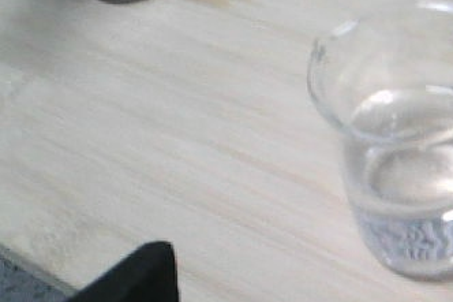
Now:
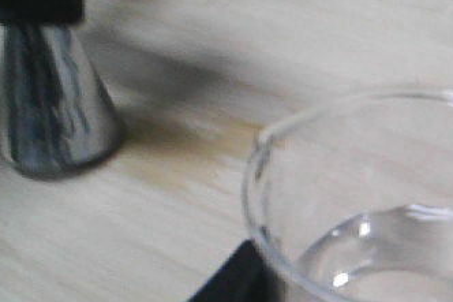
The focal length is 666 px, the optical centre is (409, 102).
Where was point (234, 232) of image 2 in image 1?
[270, 32]
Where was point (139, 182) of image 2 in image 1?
[194, 2]
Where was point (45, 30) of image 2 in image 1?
out of view
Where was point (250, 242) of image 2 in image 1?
on the gripper
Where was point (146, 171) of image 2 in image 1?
out of view
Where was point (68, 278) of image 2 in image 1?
[149, 64]
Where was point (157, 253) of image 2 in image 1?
[211, 46]
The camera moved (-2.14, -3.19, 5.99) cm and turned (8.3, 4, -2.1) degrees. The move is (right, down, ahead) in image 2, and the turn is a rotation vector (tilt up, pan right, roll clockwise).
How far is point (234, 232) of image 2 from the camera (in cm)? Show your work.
Match in image 1: (270, 32)
Lens distortion: small
With the camera's turn undone = (270, 32) rotated by (-8.3, -4, 2.1) degrees = (222, 122)
Shift in y = 122 - 232 = -110 px
Pixels from centre = 122 - 102 = 20 px
Depth = (focal length * move down - pixels from centre * move ahead) / shift = (666 * (-3.19) - 20 * 5.99) / (-110) = (-2124.54 - 119.8) / (-110) = -2244.34 / (-110) = 20.4 cm
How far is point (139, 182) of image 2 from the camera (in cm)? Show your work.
Match in image 1: (194, 2)
Lens distortion: small
With the camera's turn undone = (194, 2) rotated by (-8.3, -4, 2.1) degrees = (146, 89)
Shift in y = 89 - 182 = -93 px
Pixels from centre = 89 - 102 = -13 px
Depth = (focal length * move down - pixels from centre * move ahead) / shift = (666 * (-3.19) - (-13) * 5.99) / (-93) = (-2124.54 - (-77.87)) / (-93) = -2046.67 / (-93) = 22.0 cm
